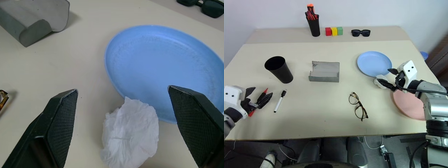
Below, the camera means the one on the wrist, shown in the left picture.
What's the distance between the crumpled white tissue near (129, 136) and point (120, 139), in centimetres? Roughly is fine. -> Approx. 1 centimetre
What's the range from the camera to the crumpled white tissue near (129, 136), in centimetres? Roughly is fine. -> Approx. 13 centimetres
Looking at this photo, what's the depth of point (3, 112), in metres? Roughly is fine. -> Approx. 0.16 metres
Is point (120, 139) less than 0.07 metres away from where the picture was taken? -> Nope
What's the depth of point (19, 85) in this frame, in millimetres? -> Approx. 188 millimetres
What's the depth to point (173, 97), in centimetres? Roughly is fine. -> Approx. 10 centimetres
